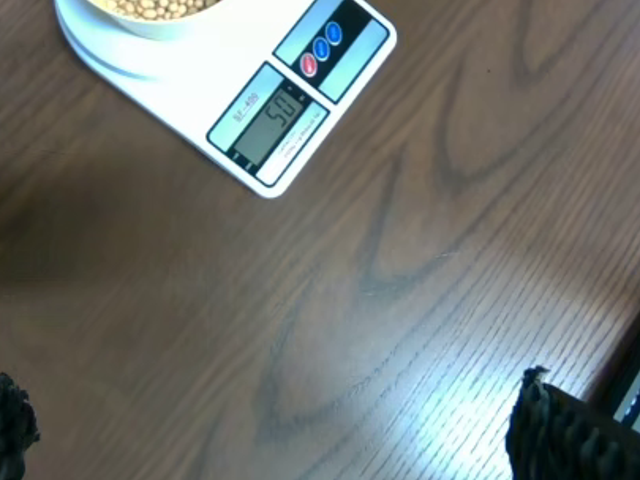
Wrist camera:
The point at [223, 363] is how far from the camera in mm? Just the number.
335
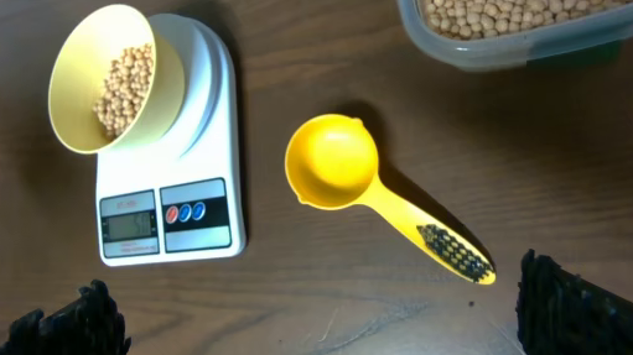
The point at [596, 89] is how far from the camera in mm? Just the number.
246
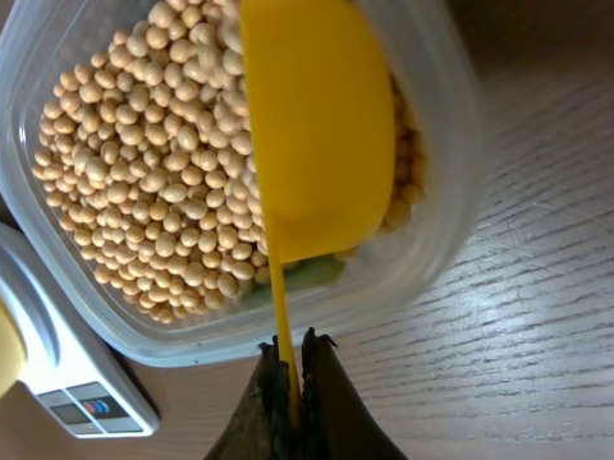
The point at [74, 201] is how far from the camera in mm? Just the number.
156
